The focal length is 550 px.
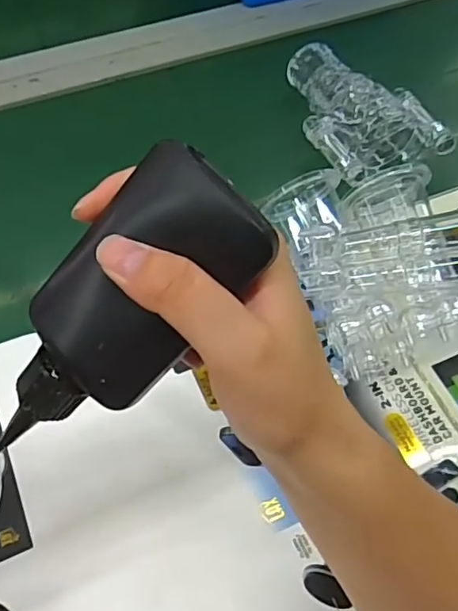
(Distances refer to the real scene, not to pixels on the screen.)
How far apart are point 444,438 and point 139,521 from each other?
0.793 ft

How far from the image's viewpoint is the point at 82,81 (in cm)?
64.7

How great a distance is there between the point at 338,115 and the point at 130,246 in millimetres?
459

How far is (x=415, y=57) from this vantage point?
86.1cm

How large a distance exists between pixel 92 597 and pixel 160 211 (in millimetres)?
298

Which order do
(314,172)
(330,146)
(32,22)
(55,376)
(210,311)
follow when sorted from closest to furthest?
(210,311) < (55,376) < (314,172) < (330,146) < (32,22)

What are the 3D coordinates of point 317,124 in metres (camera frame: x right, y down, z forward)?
(0.091, -0.187, 0.577)

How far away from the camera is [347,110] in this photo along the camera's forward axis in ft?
1.881

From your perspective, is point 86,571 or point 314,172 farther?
point 314,172

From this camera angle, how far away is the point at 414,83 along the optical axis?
883 mm

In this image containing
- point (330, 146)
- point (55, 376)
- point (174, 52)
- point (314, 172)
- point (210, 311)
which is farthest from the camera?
point (174, 52)

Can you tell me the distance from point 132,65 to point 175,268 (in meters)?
0.571

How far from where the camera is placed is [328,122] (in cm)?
57.5

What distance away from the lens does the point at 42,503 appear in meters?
0.392

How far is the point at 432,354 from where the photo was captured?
0.469m

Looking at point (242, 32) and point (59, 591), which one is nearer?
point (59, 591)

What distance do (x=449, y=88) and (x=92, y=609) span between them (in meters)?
0.858

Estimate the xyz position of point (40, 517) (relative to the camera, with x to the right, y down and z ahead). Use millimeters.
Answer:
(-133, 149, 388)

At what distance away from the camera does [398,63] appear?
33.94 inches

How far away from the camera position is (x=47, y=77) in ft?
2.124

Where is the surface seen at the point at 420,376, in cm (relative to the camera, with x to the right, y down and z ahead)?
(15.9, 5.9, 46.5)

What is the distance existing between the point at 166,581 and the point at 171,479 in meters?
0.067
